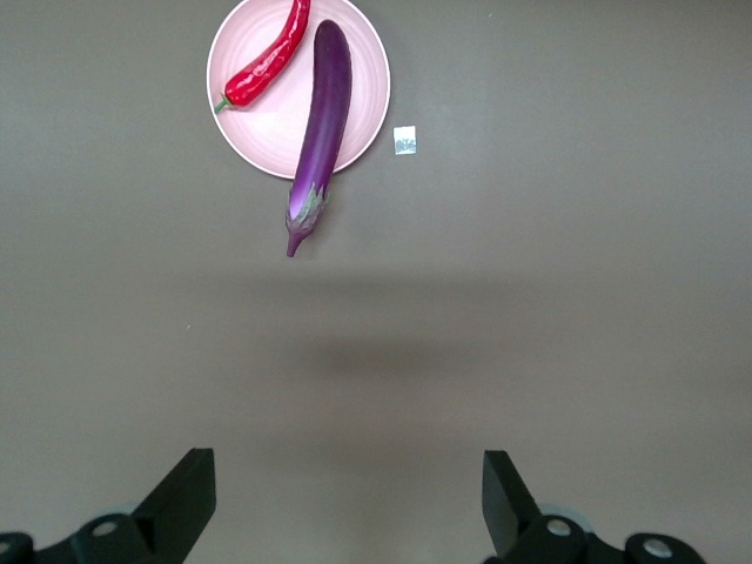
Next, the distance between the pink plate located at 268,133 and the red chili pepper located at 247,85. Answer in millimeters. 55 millimeters
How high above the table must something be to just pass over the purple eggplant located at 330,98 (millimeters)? 70 millimeters
